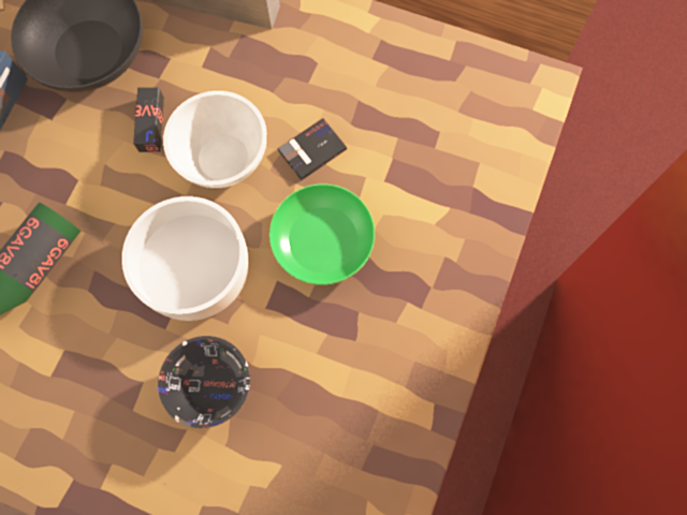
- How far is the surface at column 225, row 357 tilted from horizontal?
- 58 degrees
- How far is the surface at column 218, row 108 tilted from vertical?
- 22 degrees
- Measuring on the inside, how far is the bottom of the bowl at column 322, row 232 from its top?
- 2.3 cm
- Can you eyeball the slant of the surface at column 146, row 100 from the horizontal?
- 0 degrees
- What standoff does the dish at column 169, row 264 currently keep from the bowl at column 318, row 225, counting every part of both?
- 2.6 cm
